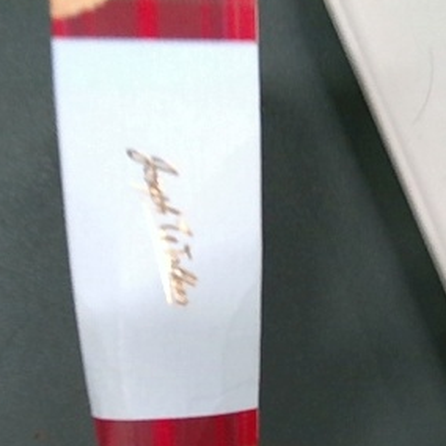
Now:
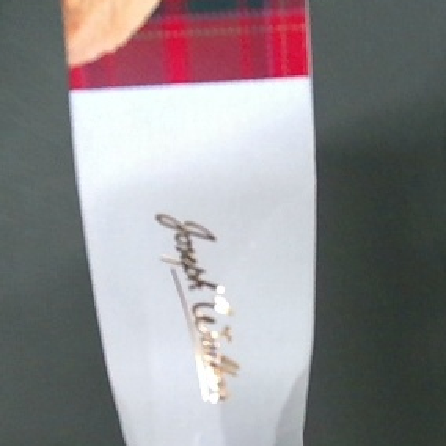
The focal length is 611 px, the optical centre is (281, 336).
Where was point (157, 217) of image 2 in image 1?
moved
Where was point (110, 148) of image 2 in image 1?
moved
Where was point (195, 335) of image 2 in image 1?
moved
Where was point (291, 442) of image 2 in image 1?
moved
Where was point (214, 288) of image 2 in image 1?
moved
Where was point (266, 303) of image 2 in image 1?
moved
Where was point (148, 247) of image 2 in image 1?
moved
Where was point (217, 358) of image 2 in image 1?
moved
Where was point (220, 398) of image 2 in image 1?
moved
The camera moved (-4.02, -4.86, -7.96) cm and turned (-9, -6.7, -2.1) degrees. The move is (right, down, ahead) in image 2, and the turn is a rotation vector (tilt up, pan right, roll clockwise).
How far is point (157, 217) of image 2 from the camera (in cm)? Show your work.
Match in image 1: it moved, so can't triangulate
Depth ~ 8.8 cm
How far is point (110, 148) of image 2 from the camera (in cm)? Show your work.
Match in image 1: it moved, so can't triangulate
Depth ~ 8.8 cm
